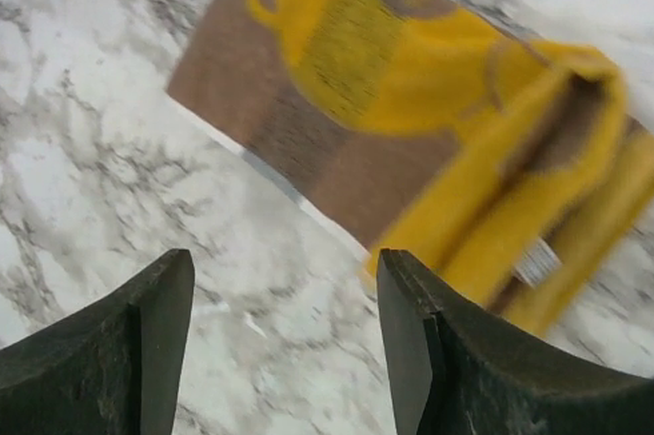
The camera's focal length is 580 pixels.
In the real world, the longest dimension of the towel is about 9.7 inches.
The towel measures 4.7 inches across.
